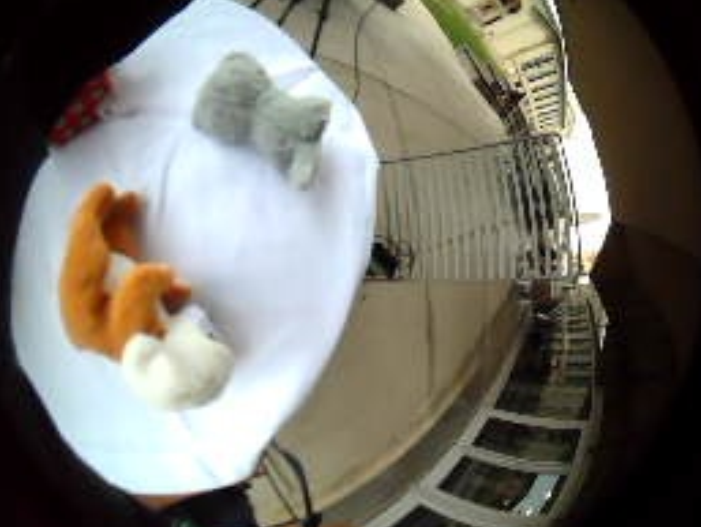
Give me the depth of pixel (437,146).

roughly 248.8 cm

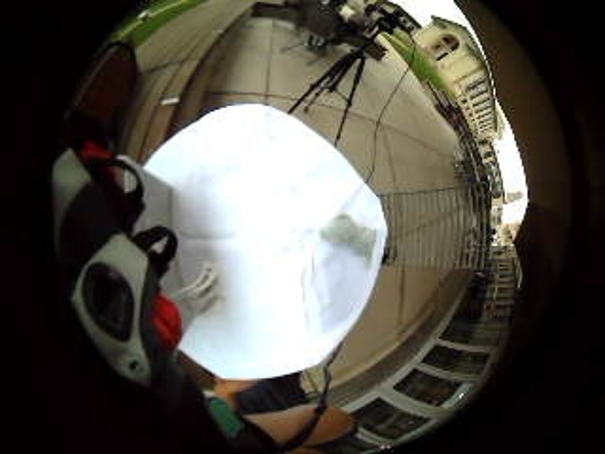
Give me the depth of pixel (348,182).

roughly 44.2 cm

